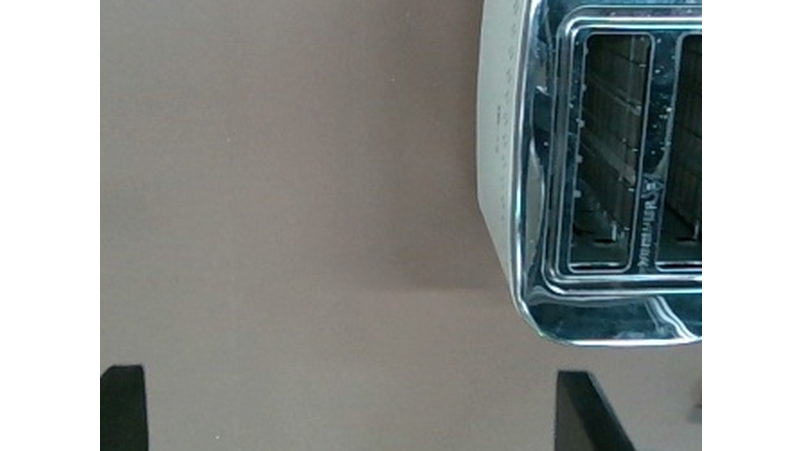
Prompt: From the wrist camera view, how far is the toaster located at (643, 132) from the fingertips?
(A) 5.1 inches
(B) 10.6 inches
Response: (B) 10.6 inches

